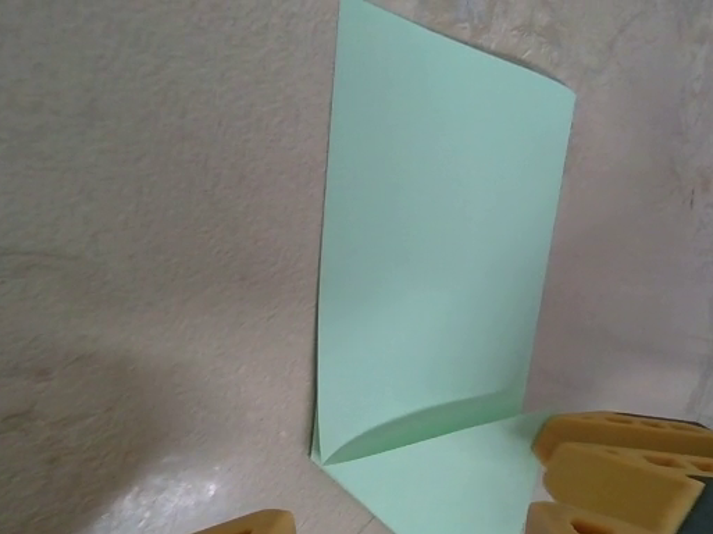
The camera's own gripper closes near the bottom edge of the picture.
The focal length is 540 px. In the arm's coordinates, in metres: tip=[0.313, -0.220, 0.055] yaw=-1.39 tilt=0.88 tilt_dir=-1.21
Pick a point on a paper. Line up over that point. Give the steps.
Paper: at (435, 264)
Going straight down, the gripper lands at: (269, 451)
Error right in the picture ≈ 0.055 m
Error up in the picture ≈ 0.033 m
Picture right, in the arm's axes = (cos(yaw), sin(yaw)) = (cos(-1.39), sin(-1.39)) = (0.180, -0.984)
Picture up, in the arm's axes = (-sin(yaw), cos(yaw)) = (0.984, 0.180)
Move = error right * picture right + error up * picture up = 0.055 * (0.180, -0.984) + 0.033 * (0.984, 0.180) = (0.042, -0.048) m
Goal = tip + move = (0.313, -0.220) + (0.042, -0.048) = (0.355, -0.268) m
Length of the move = sqrt(0.042^2 + (-0.048)^2) = 0.064 m
Lined up already (within 0.02 m)? 0.064 >= 0.02, so no
